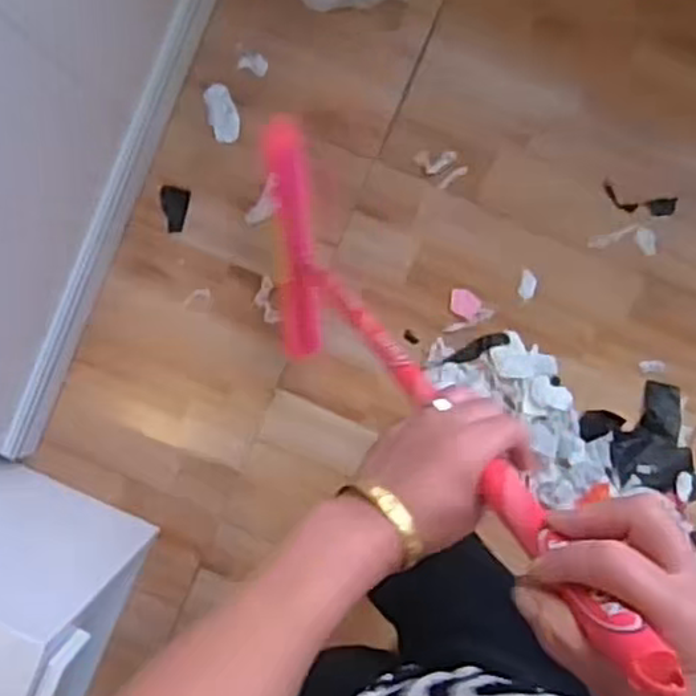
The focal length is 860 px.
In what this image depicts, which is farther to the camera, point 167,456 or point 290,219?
point 167,456

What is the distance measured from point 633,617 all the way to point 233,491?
94.1 cm

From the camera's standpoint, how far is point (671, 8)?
124.7 cm

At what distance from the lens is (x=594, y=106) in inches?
49.15

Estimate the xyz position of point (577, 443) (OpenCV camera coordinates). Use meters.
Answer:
(0.321, 0.135, 1.229)

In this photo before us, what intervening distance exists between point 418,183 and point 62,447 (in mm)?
646

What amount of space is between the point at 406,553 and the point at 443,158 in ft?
2.808

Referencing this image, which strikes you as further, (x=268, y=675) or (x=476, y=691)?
(x=476, y=691)

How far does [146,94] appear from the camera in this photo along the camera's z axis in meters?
1.145

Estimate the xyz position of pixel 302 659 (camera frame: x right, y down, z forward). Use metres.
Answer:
(-0.023, 0.156, 0.422)

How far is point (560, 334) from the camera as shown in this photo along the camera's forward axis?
4.189ft

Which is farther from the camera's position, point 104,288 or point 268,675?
point 104,288

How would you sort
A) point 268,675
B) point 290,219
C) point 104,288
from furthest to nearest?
point 104,288
point 290,219
point 268,675

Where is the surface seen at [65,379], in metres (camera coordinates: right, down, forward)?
(-0.411, 0.046, 1.219)

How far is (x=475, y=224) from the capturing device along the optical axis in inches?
50.23

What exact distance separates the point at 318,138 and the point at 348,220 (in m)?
0.127

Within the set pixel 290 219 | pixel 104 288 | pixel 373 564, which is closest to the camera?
pixel 373 564

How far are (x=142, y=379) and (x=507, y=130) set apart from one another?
25.19 inches

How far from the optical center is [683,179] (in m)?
1.241

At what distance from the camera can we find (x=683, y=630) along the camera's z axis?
0.361m

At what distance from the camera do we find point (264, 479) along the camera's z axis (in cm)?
124.6

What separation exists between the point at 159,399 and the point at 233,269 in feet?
0.727

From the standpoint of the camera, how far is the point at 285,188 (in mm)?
1089
